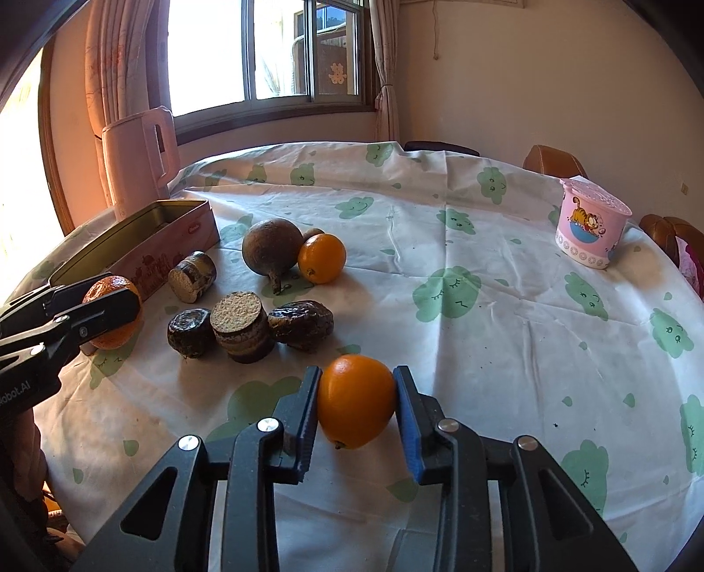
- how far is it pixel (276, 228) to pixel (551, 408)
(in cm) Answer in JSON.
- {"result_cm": 21.5}
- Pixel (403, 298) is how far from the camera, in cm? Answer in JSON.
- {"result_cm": 18.7}
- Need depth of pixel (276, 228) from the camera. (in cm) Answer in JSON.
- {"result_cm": 18.5}
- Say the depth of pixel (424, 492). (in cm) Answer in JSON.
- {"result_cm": 9.1}
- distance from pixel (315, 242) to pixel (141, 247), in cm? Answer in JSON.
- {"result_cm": 15.8}
